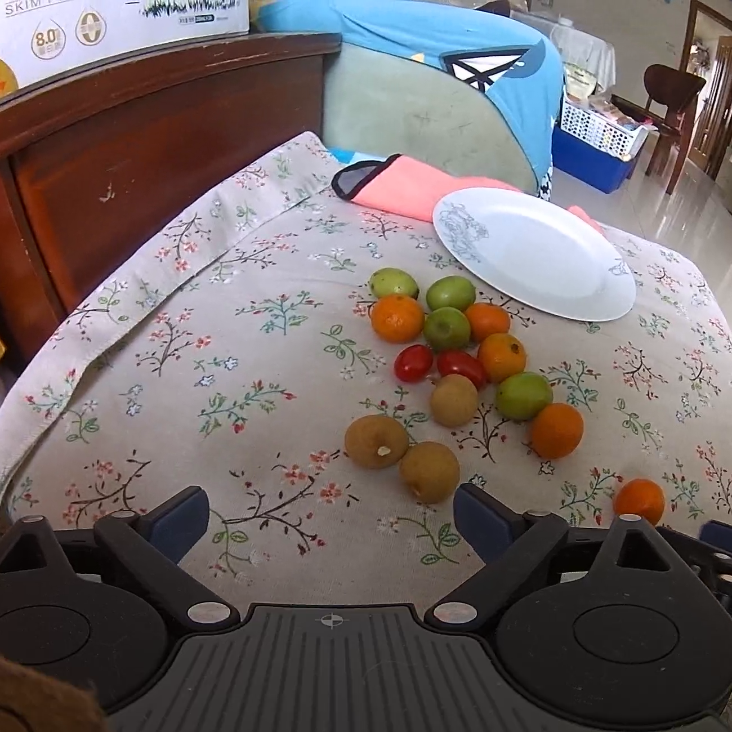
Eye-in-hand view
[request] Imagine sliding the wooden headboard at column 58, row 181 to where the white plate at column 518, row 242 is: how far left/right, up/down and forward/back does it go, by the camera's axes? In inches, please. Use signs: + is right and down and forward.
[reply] [+14.1, +0.0, +5.6]
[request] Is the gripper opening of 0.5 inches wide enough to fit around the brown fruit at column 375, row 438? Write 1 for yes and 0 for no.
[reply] 0
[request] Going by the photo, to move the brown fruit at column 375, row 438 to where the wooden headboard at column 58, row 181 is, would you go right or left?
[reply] left
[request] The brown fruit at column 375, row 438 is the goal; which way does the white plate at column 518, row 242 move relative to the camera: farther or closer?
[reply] closer
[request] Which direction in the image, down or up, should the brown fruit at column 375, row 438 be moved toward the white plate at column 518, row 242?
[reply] up
